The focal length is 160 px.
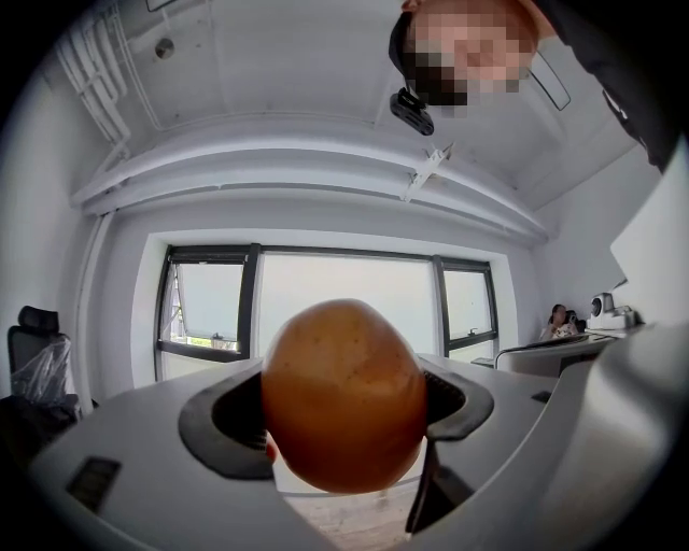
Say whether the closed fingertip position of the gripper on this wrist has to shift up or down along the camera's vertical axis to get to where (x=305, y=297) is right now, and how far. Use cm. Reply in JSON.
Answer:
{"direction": "down", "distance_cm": 11.6}

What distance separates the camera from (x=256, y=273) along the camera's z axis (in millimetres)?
1153

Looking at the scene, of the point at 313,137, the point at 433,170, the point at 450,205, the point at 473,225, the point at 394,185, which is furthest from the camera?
the point at 473,225

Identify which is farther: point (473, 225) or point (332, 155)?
point (473, 225)

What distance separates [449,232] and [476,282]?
0.825 meters

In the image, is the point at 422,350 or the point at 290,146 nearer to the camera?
the point at 290,146

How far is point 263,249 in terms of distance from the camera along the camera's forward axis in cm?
122.5

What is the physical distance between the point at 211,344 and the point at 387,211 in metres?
1.893

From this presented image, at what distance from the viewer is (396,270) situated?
147.0 cm

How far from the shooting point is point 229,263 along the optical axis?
3.731ft

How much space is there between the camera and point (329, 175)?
2.708 feet

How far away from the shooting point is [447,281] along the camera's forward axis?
1.494 m

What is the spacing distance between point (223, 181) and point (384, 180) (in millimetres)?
956

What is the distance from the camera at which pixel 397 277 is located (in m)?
1.456

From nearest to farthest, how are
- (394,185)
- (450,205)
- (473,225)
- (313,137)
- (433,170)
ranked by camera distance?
(313,137) < (433,170) < (394,185) < (450,205) < (473,225)

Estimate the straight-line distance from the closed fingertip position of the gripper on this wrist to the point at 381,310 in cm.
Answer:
130.5

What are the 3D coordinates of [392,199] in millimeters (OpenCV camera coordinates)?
(340, -551, 1078)

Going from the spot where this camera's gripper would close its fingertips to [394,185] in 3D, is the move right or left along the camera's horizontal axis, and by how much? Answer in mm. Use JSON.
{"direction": "right", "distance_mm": 297}

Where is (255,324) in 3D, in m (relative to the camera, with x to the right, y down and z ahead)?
(-0.665, 0.361, 1.099)

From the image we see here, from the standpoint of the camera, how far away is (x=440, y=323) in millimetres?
1351

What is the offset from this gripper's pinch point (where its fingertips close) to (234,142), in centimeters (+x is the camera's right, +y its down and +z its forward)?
(-52.9, -68.4, 43.5)

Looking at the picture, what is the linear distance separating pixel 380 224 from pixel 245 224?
0.928m

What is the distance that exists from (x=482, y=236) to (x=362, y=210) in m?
1.328

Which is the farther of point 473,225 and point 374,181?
point 473,225

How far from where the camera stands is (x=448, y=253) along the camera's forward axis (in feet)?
4.674

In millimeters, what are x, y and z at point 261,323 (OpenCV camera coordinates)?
(-645, 363, 1144)

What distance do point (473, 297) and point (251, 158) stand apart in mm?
2281
